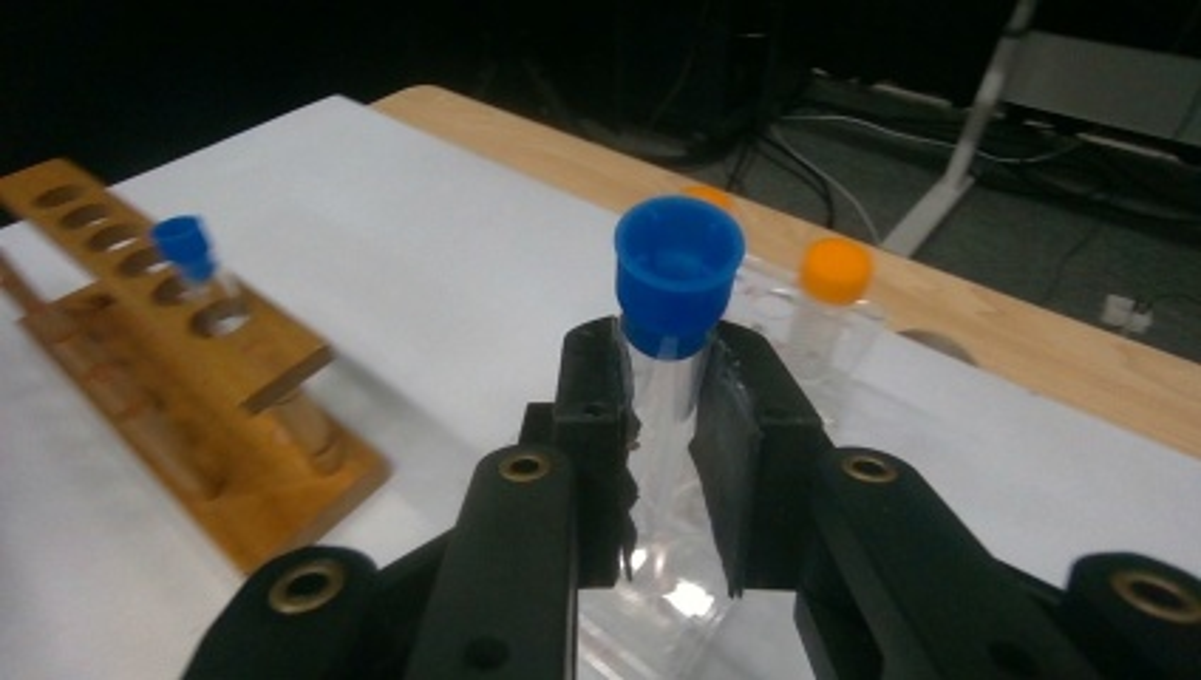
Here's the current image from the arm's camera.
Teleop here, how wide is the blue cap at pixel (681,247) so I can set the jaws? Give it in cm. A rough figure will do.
about 1 centimeter
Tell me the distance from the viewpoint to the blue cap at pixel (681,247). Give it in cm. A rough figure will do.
about 7 centimeters
